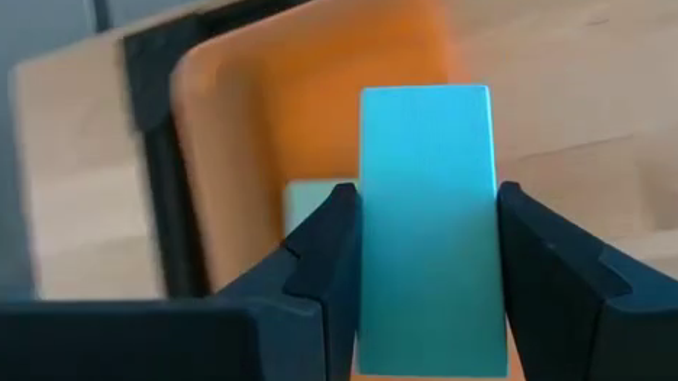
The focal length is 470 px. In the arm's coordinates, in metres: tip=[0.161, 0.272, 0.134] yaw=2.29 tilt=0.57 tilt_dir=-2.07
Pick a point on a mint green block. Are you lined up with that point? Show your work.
Mint green block: at (426, 170)
Spot straight below the gripper: (425, 213)
Offset right in the image: about 0.002 m
Offset up in the image: about 0.009 m
Image right, in the arm's axes = (cos(yaw), sin(yaw)) = (cos(2.29), sin(2.29)) = (-0.659, 0.752)
Image up, in the arm's axes = (-sin(yaw), cos(yaw)) = (-0.752, -0.659)
Move = offset right * image right + offset up * image up = 0.002 * (-0.659, 0.752) + 0.009 * (-0.752, -0.659) = (-0.008, -0.004) m
Goal = tip + move = (0.161, 0.272) + (-0.008, -0.004) = (0.153, 0.268) m
Distance to move = sqrt((-0.008)^2 + (-0.004)^2) = 0.009 m
Lined up (within 0.02 m)? 0.009 < 0.02, so yes
